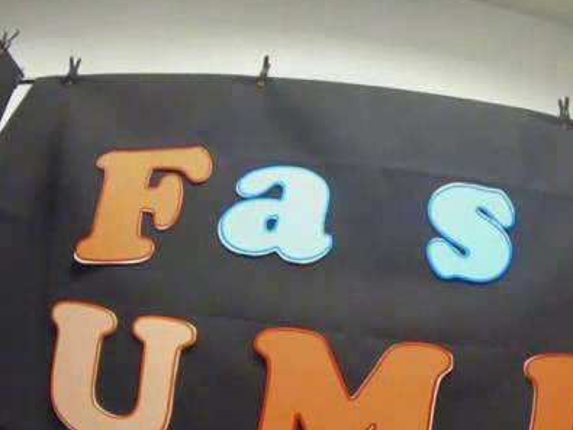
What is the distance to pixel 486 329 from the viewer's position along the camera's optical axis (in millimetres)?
726

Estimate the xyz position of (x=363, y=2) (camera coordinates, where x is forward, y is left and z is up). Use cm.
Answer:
(216.5, -37.1, 126.6)

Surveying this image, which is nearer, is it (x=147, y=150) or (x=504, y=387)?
(x=504, y=387)

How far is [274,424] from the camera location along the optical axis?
0.698 meters

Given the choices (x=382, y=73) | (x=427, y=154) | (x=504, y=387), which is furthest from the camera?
(x=382, y=73)

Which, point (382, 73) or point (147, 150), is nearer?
point (147, 150)

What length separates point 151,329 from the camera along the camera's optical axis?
789 millimetres

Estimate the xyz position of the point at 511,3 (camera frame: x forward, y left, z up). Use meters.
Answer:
(2.160, -1.225, 1.400)

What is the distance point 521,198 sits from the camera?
85.6 centimetres

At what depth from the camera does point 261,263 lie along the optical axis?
83.8 cm

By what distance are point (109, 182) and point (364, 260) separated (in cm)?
56.8

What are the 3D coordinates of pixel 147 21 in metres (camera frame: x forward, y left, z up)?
(2.156, 0.733, 1.153)

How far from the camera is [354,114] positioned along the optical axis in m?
1.001

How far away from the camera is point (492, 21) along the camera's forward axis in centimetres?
210.6

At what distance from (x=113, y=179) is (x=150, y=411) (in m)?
0.545

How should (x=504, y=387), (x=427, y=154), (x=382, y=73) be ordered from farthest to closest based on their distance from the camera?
(x=382, y=73)
(x=427, y=154)
(x=504, y=387)

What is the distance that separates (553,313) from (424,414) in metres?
0.319

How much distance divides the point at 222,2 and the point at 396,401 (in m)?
2.272

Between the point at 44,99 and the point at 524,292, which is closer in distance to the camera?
the point at 524,292

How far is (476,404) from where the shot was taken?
0.665 m

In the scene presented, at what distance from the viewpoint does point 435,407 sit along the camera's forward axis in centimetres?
67.4

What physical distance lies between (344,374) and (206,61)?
1795 mm

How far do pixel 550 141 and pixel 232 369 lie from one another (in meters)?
0.871
